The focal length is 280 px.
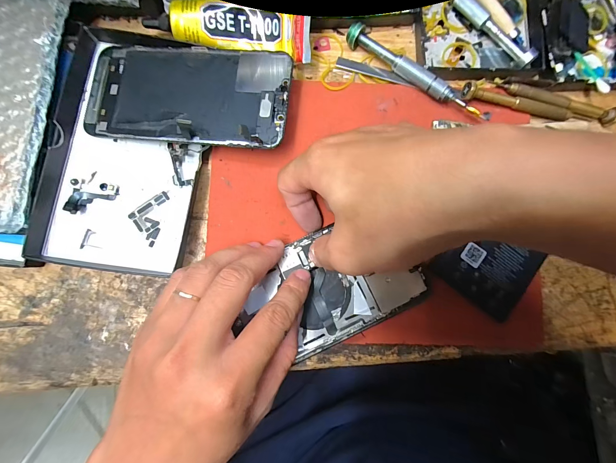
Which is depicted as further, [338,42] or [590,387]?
[590,387]

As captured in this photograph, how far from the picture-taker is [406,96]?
22.9 centimetres

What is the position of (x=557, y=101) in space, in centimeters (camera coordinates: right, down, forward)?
(19.9, -10.3, 22.4)

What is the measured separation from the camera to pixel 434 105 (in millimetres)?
227

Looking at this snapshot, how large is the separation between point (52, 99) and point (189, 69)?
0.10 metres

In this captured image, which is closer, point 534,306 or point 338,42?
point 534,306

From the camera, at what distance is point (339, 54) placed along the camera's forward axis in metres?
0.24

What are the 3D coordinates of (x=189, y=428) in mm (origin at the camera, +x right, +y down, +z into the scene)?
(-55, 92, 132)

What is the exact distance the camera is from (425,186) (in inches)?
4.04

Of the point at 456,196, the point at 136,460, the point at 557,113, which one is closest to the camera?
the point at 456,196

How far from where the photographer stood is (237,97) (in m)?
0.20

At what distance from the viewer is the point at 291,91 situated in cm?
23.0

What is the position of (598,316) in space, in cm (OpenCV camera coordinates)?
(22.4, 6.6, 21.7)

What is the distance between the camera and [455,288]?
0.685 feet

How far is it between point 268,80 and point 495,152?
0.535ft

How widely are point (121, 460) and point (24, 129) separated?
0.22 metres

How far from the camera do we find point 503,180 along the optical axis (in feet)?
0.30

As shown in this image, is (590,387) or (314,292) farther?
(590,387)

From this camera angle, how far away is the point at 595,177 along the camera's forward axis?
81 mm

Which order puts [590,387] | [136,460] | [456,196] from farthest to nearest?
[590,387] → [136,460] → [456,196]

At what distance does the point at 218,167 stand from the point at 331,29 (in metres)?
0.15

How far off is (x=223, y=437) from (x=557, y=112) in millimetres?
326

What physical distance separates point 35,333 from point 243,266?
17.5 centimetres
